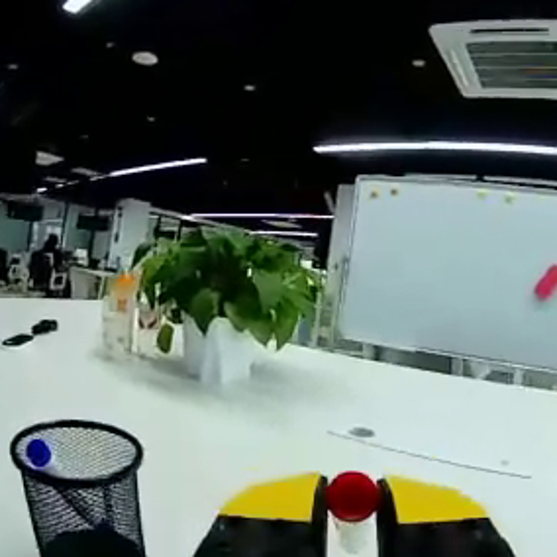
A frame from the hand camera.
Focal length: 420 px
To back away from the whiteboard at (452, 257), should the gripper move toward the left or right side of the image? left
If the camera rolled a full turn around its lens axis, which side of the image would the whiteboard at (452, 257) be on, right or left? right
Suppose a gap were cut just big enough for the green potted plant to drop through. Could the whiteboard at (452, 257) be dropped through it? no
After flipping this image so left swaps with right, is the pen holder at (81, 467) on the left or right? right
